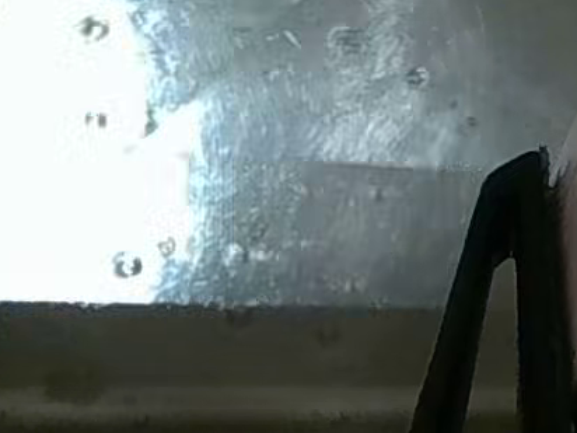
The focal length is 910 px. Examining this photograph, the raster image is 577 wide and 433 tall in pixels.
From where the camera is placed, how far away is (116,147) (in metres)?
0.356

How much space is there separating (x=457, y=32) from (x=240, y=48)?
84mm

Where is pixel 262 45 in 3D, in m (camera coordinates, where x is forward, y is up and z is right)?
(0.349, 0.064, -0.008)

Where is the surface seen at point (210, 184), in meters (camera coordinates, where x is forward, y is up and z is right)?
(0.365, 0.012, -0.028)

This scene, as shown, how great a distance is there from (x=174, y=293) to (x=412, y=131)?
11.5 cm

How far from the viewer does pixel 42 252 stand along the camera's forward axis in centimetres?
36.6

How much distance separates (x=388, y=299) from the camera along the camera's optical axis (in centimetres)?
39.2

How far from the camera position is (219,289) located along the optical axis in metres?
0.381

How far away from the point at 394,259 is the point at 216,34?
0.386 feet

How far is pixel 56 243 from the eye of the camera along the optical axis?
36.5 centimetres

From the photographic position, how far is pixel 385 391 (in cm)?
40.6

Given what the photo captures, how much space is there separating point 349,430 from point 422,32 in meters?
0.170

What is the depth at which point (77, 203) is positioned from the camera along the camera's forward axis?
36.1 cm

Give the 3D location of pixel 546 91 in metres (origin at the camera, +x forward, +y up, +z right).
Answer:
(0.372, 0.052, 0.109)

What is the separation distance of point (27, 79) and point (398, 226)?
15.1 centimetres

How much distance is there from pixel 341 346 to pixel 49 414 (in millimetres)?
119

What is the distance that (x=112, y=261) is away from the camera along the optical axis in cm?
37.1

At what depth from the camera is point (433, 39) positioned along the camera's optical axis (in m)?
0.356
